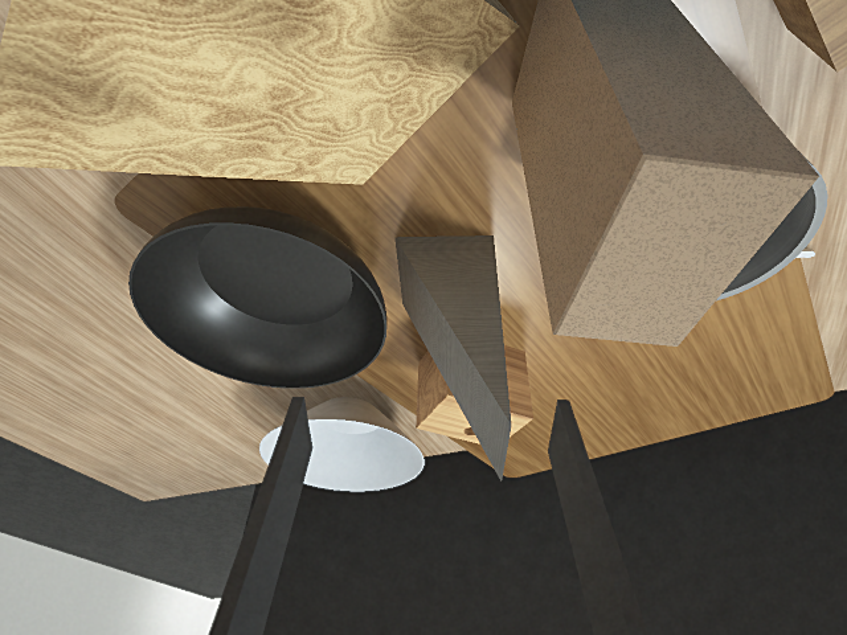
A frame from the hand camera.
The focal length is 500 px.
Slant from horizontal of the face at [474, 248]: 90°
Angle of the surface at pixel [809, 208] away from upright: 4°
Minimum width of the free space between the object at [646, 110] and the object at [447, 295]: 9.1 cm
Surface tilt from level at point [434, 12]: 43°
